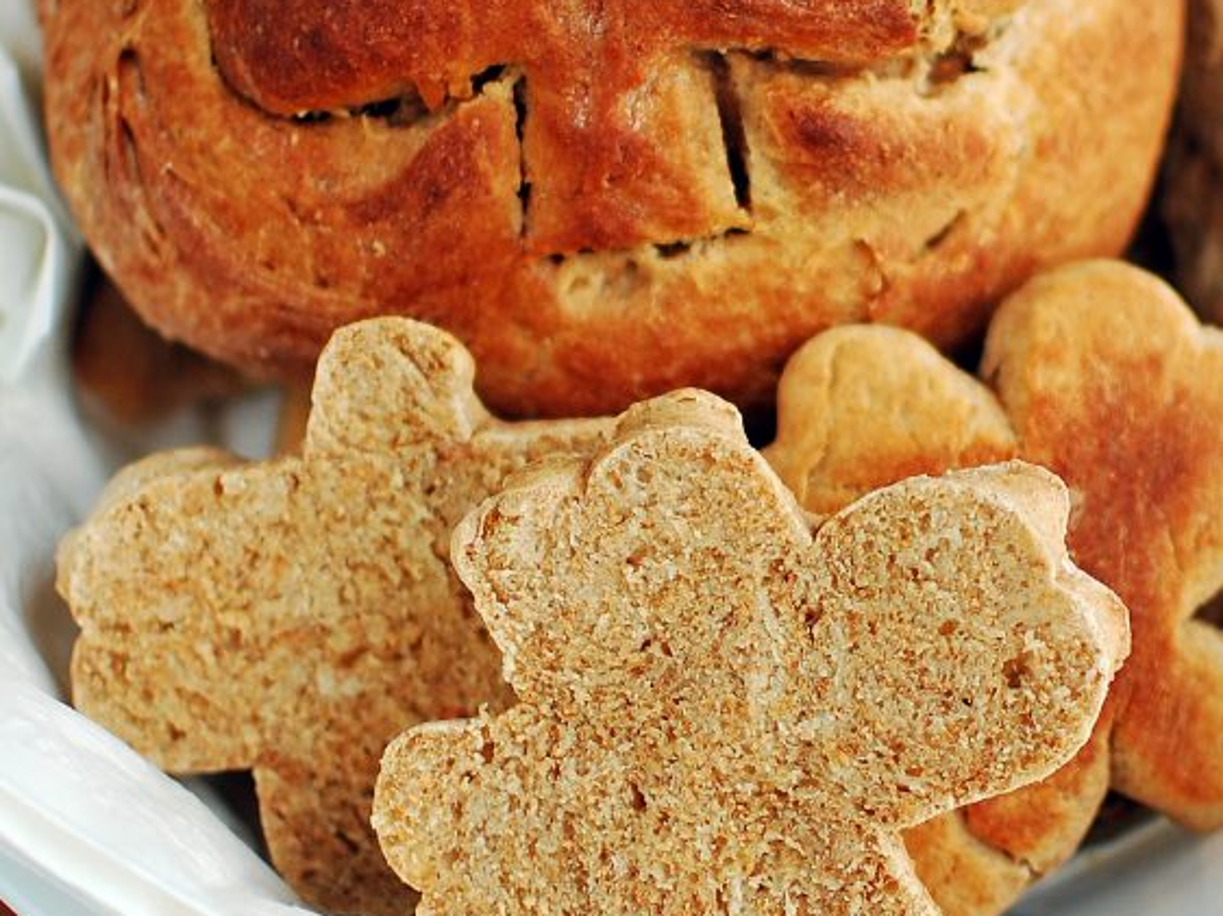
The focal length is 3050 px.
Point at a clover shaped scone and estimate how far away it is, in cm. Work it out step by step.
Position in the image: (740, 719)
Opposite edges: (401, 875), (1073, 568)
Size in pixels = sqrt((1073 - 401)**2 + (875 - 568)**2) = 739 px
Physical size ~ 8.9 cm
Depth = focal length * physical size / size in pixels = 3050 * 8.9 / 739 = 36.7 cm
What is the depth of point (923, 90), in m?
0.391
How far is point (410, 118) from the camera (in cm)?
39.3
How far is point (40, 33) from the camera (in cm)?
42.3
